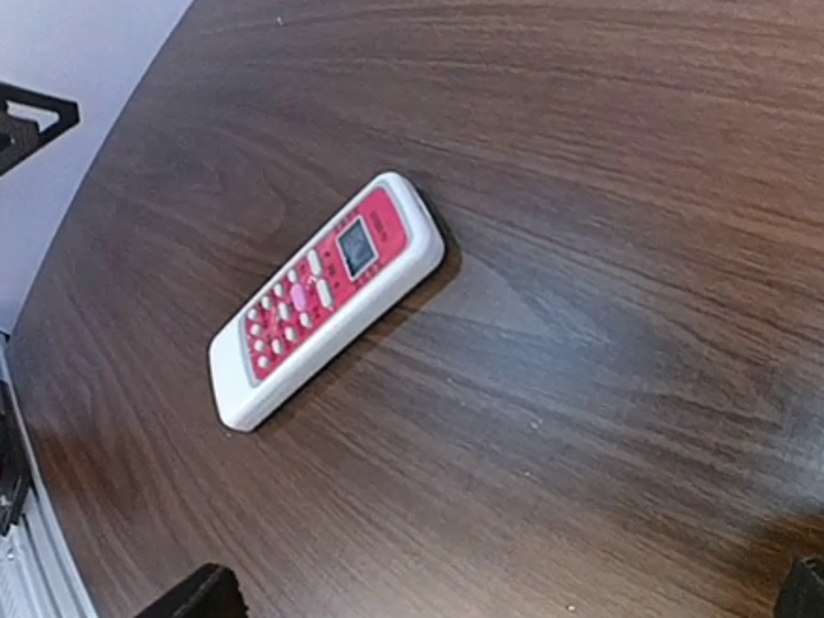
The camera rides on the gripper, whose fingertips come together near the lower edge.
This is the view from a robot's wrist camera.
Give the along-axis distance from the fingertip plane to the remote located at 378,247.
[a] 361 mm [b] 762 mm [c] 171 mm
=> c
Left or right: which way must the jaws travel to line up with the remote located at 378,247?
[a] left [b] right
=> a
